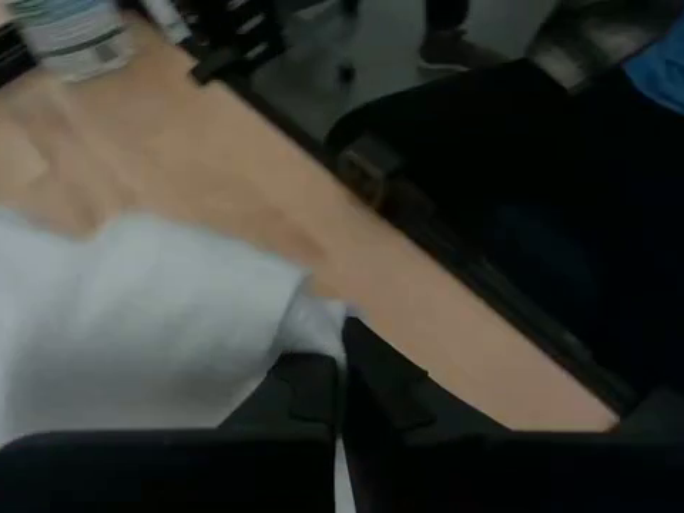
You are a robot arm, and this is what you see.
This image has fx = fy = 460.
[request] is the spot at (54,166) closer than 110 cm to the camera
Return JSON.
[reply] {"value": true}
